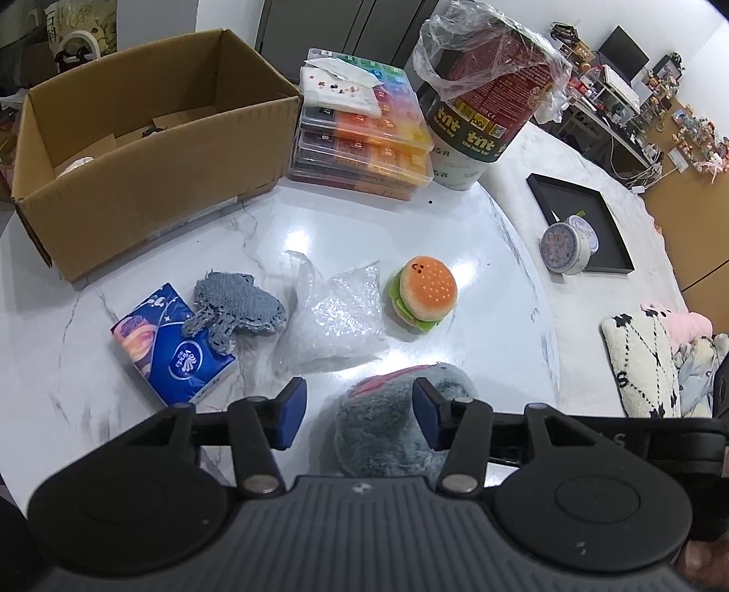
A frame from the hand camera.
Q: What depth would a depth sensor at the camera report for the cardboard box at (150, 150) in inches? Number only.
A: 6.0
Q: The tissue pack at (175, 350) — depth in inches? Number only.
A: 7.0
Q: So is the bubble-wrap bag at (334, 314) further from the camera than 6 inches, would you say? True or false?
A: True
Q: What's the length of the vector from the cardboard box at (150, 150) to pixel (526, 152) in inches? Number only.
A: 49.5
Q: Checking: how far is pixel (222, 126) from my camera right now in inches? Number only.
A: 7.0
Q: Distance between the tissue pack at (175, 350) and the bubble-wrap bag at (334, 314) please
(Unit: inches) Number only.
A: 4.1
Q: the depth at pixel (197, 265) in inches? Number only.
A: 9.1
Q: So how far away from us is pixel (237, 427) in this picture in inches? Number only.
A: 3.2
